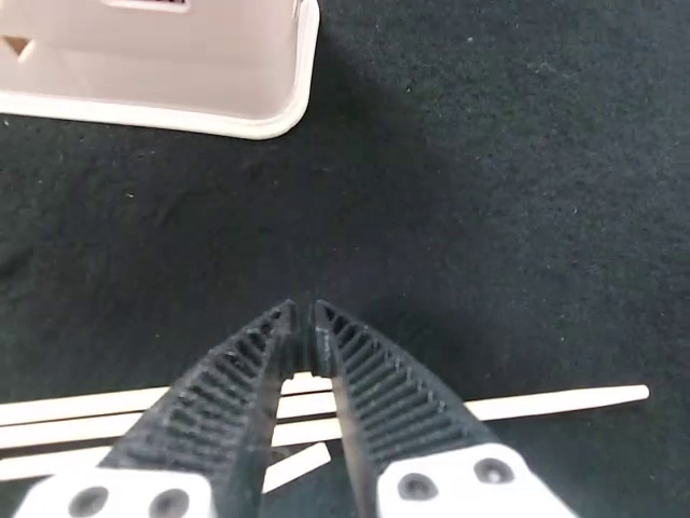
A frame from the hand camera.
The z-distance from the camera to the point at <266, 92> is 15.7 cm.
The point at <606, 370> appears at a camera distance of 15.5 cm.
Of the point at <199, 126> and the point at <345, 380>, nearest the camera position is the point at <345, 380>.
